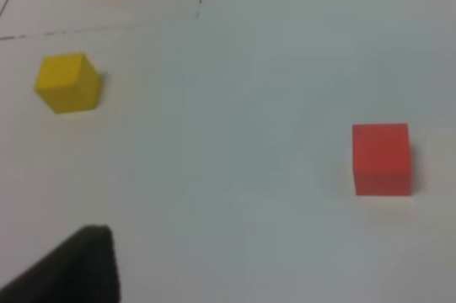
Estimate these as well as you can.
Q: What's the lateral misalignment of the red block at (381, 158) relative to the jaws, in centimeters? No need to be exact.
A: 8 cm right
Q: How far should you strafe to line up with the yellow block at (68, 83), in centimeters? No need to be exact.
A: 17 cm left
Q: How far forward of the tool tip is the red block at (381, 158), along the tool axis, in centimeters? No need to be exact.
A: 22 cm
